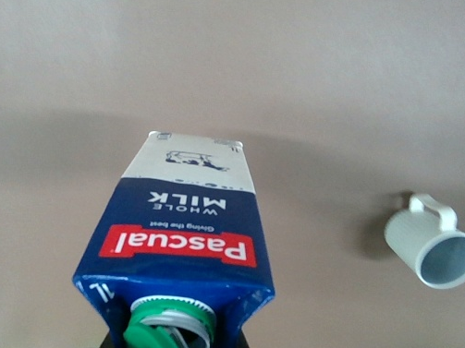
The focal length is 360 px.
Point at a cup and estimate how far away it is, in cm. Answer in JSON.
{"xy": [443, 255], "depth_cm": 52.3}
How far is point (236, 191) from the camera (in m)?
0.180
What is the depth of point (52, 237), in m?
0.556
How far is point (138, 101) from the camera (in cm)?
47.7
